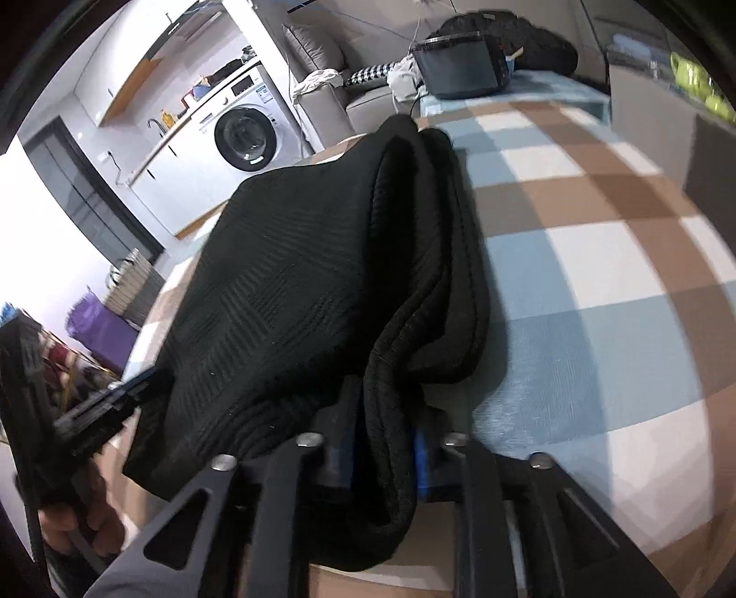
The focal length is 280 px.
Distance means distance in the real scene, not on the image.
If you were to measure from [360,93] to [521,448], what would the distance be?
1.78 meters

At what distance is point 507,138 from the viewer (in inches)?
10.04

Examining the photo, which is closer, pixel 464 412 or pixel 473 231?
pixel 464 412

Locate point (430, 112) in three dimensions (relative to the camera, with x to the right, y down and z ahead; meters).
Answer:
(0.151, -0.596, 0.657)

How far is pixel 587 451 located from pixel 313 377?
12.8 centimetres

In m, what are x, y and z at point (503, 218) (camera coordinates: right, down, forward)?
(0.090, -0.071, 0.182)

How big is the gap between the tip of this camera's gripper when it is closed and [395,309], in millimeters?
43

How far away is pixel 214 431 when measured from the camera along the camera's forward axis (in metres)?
0.11

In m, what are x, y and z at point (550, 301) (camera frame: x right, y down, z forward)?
(0.094, -0.008, 0.133)

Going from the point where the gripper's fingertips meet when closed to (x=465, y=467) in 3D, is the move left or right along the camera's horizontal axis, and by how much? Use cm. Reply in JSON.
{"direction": "right", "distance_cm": 2.2}

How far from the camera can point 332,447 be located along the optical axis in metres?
0.08

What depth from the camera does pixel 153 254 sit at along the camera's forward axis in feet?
7.71

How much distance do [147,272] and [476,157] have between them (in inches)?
61.65

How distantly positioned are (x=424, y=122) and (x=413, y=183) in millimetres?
274

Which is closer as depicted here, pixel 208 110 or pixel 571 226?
pixel 571 226

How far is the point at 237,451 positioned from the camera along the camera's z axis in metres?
0.10

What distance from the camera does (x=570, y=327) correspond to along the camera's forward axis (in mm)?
121

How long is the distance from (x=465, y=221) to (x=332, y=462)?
0.549 feet

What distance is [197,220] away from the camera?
2.27m

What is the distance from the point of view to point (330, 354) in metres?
0.12

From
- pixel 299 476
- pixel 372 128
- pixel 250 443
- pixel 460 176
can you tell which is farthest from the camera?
pixel 372 128

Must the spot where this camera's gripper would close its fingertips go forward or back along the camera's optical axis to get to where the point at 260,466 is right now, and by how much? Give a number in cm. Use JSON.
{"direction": "back", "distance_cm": 6.0}

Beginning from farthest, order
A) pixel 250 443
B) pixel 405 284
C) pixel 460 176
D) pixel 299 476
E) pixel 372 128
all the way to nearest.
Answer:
pixel 372 128
pixel 460 176
pixel 405 284
pixel 250 443
pixel 299 476

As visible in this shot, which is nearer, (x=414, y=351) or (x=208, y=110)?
(x=414, y=351)

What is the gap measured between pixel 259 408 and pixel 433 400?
0.08m

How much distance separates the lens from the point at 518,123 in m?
0.27

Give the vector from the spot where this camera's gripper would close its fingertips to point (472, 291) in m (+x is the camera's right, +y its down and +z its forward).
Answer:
(0.048, -0.049, 0.013)
